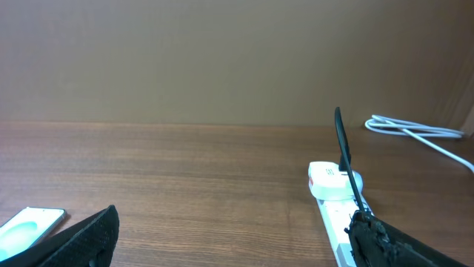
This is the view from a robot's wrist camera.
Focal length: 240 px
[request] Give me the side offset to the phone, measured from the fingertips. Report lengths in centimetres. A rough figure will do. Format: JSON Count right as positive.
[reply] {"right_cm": -28}
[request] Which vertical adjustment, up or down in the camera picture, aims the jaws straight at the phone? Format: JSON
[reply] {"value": "down"}
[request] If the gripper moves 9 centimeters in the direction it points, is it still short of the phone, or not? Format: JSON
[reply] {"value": true}
